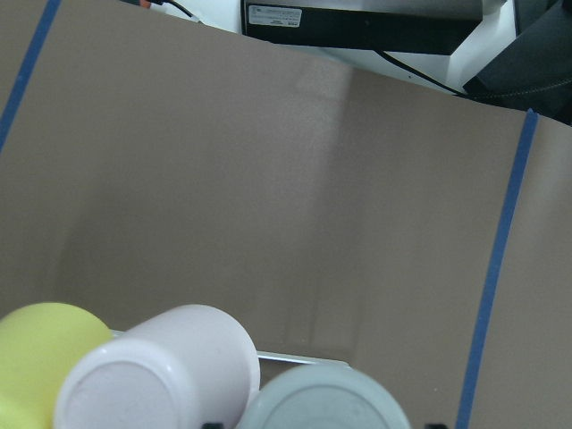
Give the pixel coordinates of the yellow cup.
Answer: (x=40, y=353)
How far back from the lens is the IKEA cup at (x=322, y=404)? Roughly is fine. Write numbers in words.
Answer: One hundred thirty-six millimetres.
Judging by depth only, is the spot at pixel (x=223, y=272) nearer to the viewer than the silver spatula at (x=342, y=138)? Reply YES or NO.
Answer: Not in view.
